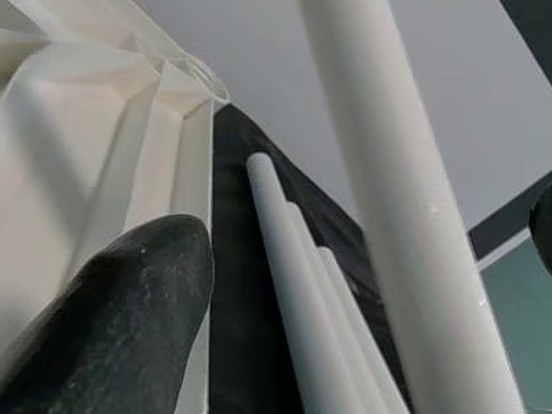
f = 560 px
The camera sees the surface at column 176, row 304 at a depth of 8.8 cm.
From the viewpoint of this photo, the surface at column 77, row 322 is 6.8 cm away.
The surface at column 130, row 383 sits 7.1 cm from the camera.
